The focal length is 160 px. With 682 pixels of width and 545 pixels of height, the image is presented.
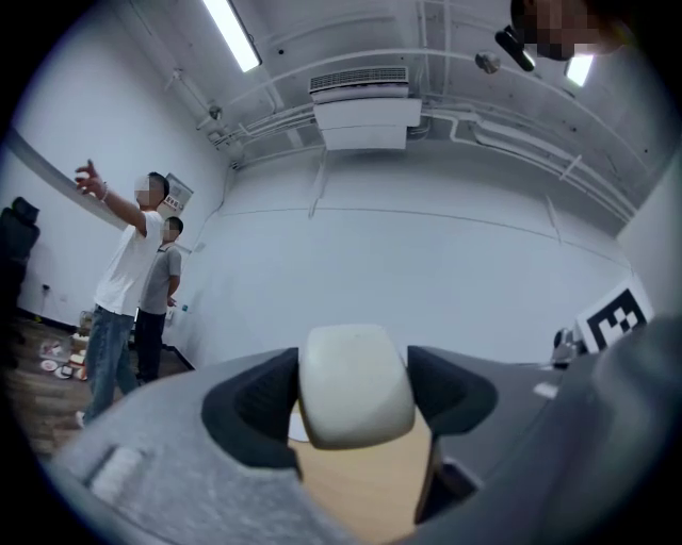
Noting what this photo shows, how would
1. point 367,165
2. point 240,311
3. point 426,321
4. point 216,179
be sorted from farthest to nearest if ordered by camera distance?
point 216,179 → point 367,165 → point 240,311 → point 426,321

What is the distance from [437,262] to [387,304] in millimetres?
477

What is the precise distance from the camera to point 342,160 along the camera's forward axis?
1.58 meters

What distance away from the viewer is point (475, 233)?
105.5 cm

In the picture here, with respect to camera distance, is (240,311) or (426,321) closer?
(426,321)

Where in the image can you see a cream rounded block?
(354,384)

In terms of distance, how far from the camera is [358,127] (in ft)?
3.71

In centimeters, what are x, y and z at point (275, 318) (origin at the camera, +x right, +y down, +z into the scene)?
(-53.7, 37.0, 117.4)

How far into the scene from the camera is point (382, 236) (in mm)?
1205

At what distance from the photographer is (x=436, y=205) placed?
1195 millimetres

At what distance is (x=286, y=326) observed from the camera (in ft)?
3.74

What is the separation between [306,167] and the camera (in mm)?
1658

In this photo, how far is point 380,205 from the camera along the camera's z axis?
50.95 inches

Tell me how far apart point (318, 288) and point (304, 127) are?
183.2 centimetres

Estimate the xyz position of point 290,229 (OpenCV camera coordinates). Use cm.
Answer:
(-49.3, -38.8, 140.7)

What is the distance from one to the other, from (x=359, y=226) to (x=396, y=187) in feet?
1.74

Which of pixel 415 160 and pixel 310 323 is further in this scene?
pixel 415 160

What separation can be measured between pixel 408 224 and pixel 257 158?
2156mm
